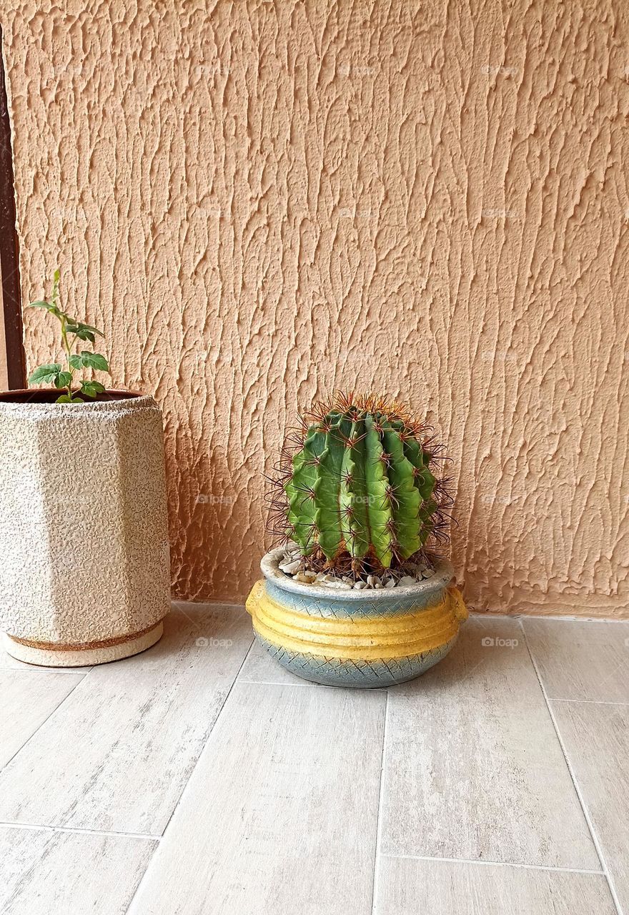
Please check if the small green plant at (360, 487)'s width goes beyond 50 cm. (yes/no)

No

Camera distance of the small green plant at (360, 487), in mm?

~1446 mm

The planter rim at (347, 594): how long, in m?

~0.235 m

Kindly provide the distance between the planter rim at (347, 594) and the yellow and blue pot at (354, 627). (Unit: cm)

~4.5 cm

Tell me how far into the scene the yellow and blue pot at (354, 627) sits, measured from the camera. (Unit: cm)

~145.4 cm

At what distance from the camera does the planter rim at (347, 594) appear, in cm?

~144.6 cm

